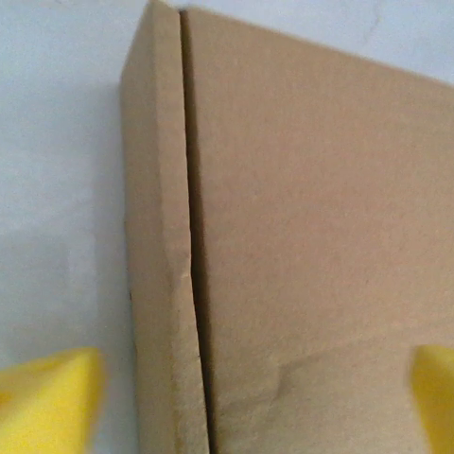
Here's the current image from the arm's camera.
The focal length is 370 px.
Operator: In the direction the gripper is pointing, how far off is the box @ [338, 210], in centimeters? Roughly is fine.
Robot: About 4 centimeters.
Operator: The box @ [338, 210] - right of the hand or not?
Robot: yes
